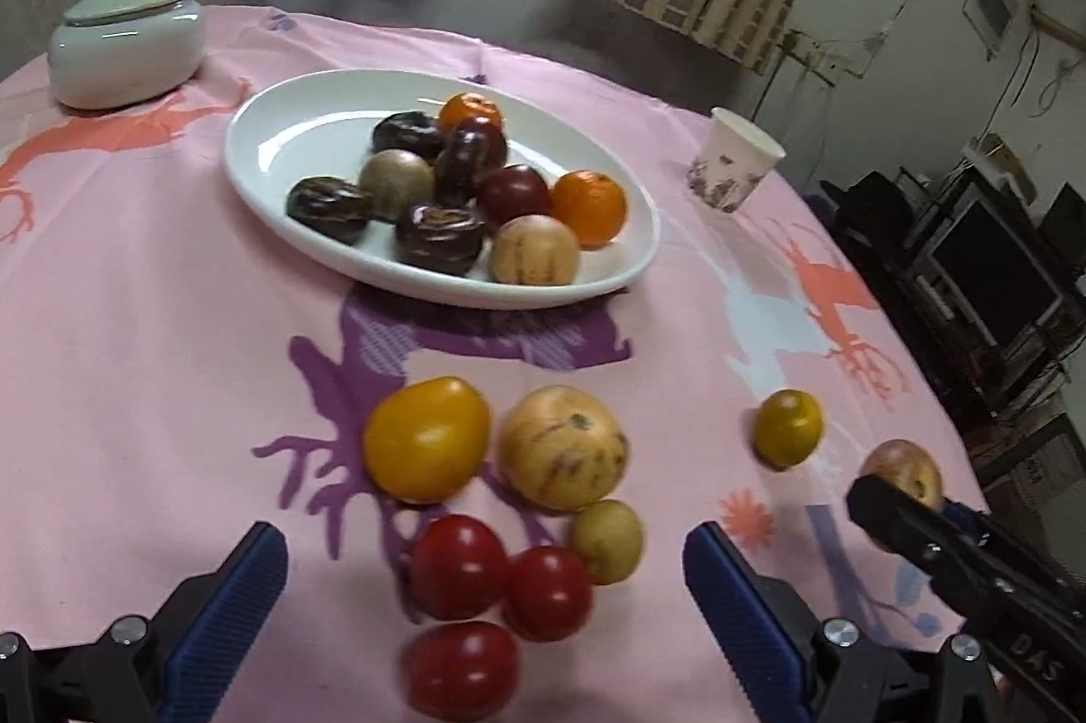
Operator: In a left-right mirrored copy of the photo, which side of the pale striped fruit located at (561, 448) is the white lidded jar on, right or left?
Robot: right
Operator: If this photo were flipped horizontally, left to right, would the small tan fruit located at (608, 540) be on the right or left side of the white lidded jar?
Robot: left
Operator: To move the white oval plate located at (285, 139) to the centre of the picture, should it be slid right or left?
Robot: right
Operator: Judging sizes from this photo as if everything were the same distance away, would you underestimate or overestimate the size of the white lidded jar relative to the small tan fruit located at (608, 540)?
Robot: underestimate
